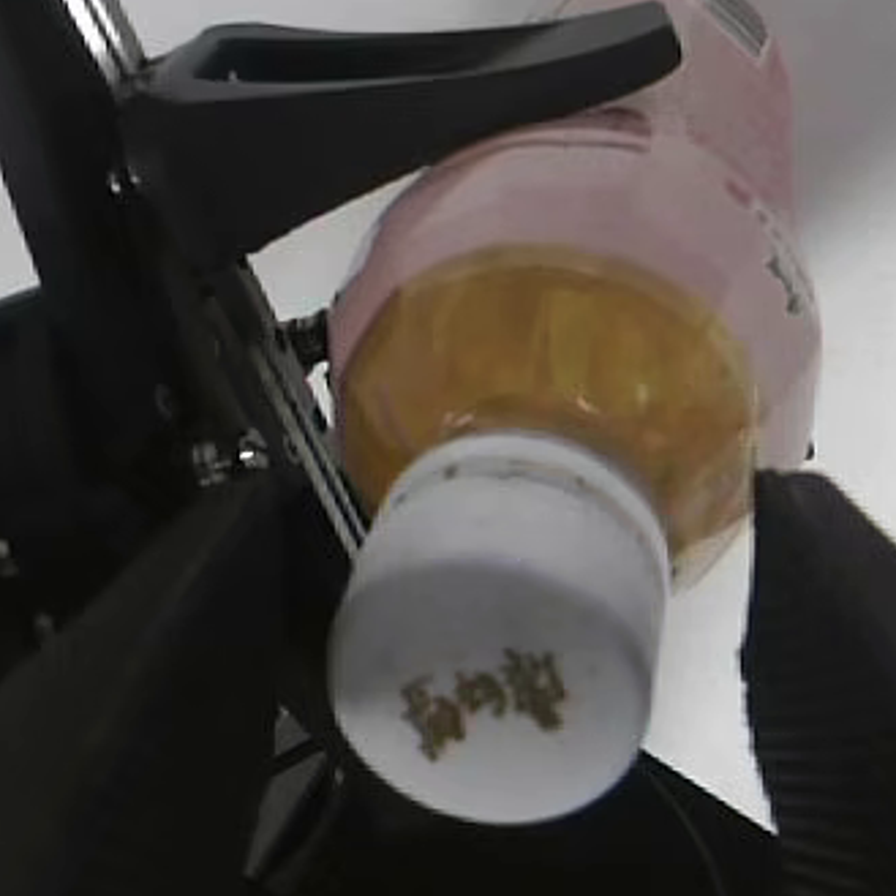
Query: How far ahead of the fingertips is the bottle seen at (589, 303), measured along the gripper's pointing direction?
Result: about 0.024 m
